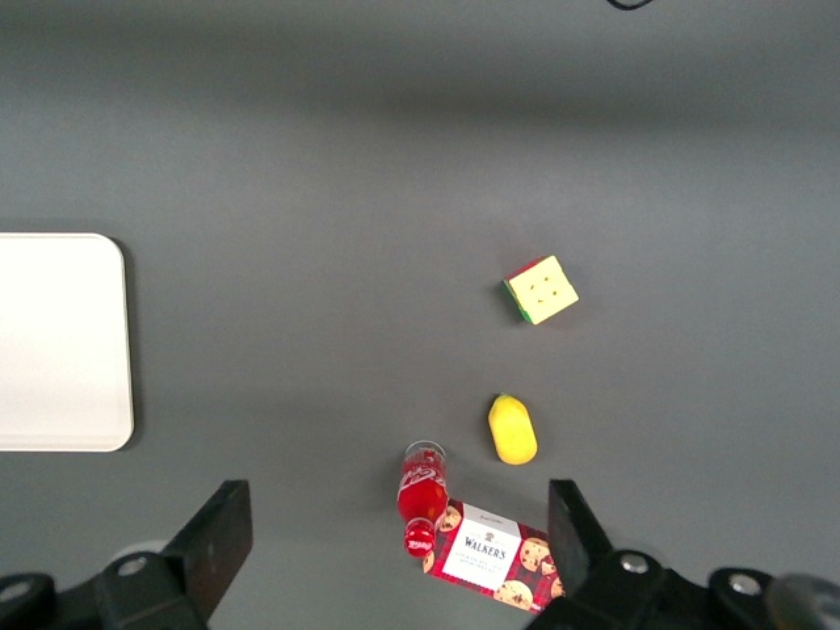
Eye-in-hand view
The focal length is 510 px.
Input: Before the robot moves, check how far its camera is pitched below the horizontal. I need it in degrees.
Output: 84
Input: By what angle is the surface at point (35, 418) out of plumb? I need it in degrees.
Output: 90
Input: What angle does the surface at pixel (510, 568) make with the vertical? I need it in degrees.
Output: 89
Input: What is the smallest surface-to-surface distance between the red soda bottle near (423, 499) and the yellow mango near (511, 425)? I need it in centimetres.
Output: 5.9
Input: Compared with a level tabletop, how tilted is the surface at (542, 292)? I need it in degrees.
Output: 2
